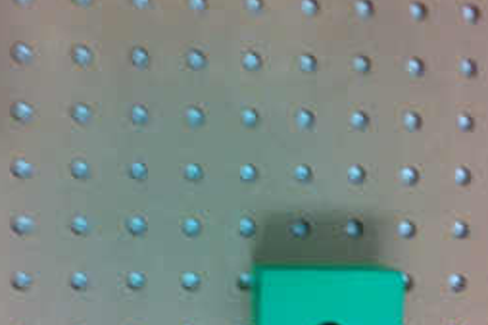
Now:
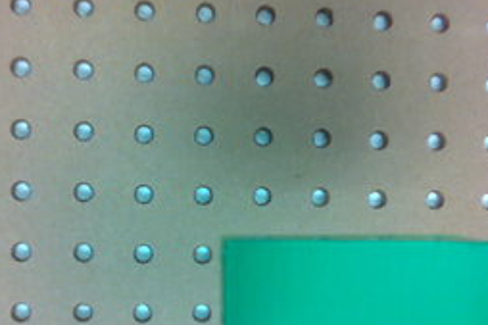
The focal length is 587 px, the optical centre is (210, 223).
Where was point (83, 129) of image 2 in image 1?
[138, 169]
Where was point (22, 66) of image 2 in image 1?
[82, 112]
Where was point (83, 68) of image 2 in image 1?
[139, 113]
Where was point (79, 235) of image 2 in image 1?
[133, 266]
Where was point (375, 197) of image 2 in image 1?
[406, 230]
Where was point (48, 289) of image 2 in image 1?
[104, 316]
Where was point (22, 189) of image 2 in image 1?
[80, 223]
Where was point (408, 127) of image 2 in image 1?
[438, 166]
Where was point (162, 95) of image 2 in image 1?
[209, 136]
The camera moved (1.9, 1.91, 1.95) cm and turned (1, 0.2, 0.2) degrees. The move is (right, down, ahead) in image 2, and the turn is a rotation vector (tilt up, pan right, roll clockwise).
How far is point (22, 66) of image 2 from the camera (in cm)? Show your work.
Match in image 1: (82, 112)
Lens distortion: small
With the camera's turn undone = (82, 112) rotated by (-1, -0.2, -0.2) degrees = (80, 123)
Parallax in x = 80 − 22 = 58 px
Pixels from centre = 80 − 210 = -130 px
Depth = (focal length × move right − pixels from centre × move ahead) / parallax = (587 × 1.9 − (-130) × 1.95) / 58 = (1115.3 − (-253.5)) / 58 = 1368.8 / 58 = 23.6 cm
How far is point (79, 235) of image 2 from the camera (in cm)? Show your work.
Match in image 1: (133, 266)
Lens distortion: small
With the camera's turn undone = (133, 266) rotated by (-1, -0.2, -0.2) degrees = (131, 277)
Parallax in x = 131 − 79 = 52 px
Pixels from centre = 131 − 210 = -79 px
Depth = (focal length × move right − pixels from centre × move ahead) / parallax = (587 × 1.9 − (-79) × 1.95) / 52 = (1115.3 − (-154.05)) / 52 = 1269.35 / 52 = 24.4 cm
